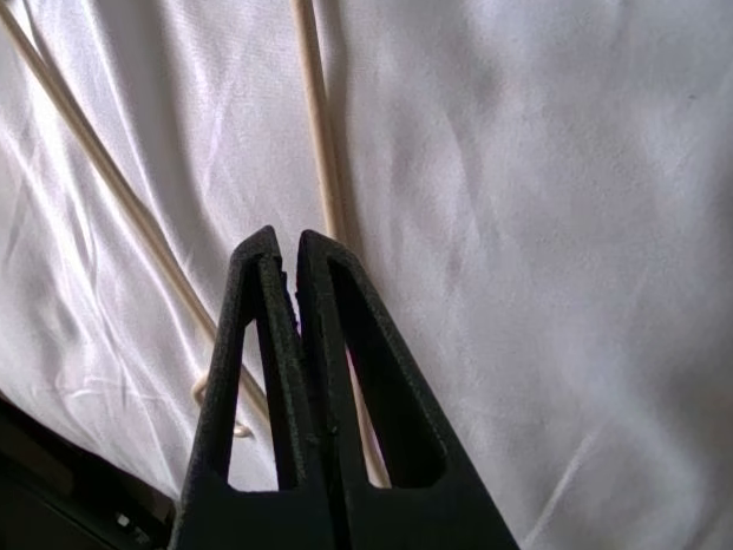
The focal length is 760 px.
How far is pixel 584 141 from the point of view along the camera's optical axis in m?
0.140

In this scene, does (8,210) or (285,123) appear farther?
(8,210)

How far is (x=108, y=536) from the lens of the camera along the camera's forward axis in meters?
0.341

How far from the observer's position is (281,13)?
0.154 meters

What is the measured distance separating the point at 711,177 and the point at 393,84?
0.188ft

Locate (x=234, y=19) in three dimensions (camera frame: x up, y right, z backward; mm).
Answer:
(55, -29, -161)

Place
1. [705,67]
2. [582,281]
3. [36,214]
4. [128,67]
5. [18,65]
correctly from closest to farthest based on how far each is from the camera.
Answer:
[705,67], [582,281], [128,67], [18,65], [36,214]

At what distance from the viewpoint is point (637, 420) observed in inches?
6.25

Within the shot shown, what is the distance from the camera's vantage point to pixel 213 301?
0.206 m

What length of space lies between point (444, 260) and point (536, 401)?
0.035 meters

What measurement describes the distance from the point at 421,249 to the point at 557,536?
0.241 feet

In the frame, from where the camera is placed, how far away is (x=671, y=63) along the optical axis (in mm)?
129

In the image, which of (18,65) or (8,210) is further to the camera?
(8,210)

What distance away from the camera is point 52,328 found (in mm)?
274

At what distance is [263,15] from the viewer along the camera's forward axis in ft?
0.514

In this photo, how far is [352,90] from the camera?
0.156m

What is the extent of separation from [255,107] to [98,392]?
0.514 feet

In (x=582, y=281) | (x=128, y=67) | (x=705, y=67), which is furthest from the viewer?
(x=128, y=67)

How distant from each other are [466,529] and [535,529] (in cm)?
10.9

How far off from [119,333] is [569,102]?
167 millimetres

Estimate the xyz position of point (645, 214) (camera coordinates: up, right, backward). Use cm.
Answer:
(1.0, 4.7, -14.1)

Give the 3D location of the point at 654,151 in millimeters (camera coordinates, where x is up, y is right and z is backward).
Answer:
(21, 47, -136)

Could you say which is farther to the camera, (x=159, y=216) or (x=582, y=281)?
(x=159, y=216)
